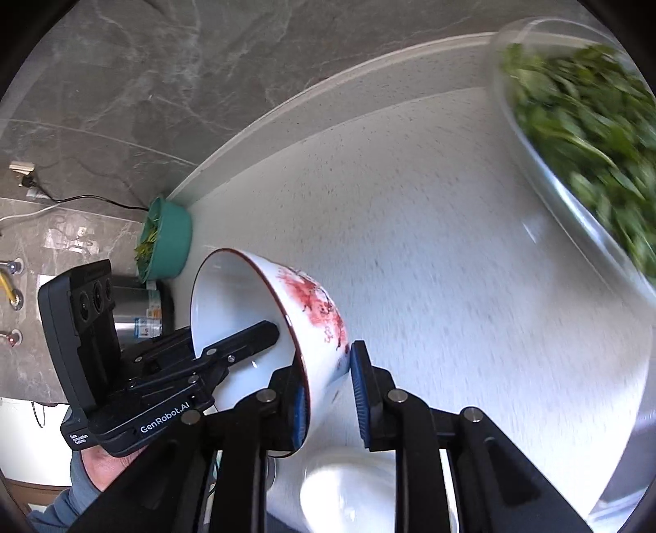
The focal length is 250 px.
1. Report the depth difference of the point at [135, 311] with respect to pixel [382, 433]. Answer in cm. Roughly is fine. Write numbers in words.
thirty-three centimetres
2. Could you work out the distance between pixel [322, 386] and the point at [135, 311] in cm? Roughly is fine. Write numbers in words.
forty-eight centimetres
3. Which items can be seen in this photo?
Leafy greens, clear bowl, white floral bowl, green pot, robot grippers, cable
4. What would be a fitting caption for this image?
A robot gripper holds a floral bowl over a pale countertop.
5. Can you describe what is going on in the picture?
Black gripper jaws hold a white bowl with a red floral pattern near a pale speckled counter, with a clear bowl of green leaves to one side and another black gripper-like device behind.
